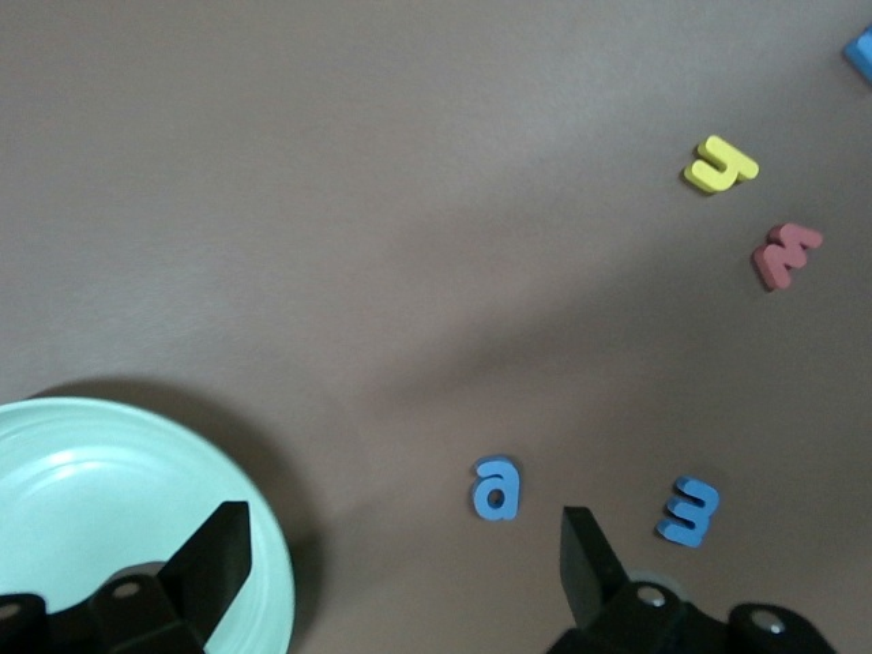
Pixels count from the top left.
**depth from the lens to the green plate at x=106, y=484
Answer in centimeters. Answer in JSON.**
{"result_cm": 26.1}

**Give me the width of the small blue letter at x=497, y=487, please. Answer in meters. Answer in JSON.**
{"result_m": 0.025}

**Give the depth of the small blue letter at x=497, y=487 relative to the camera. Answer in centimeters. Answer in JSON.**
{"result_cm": 28.2}

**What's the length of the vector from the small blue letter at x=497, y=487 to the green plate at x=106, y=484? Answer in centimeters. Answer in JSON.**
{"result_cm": 19.8}

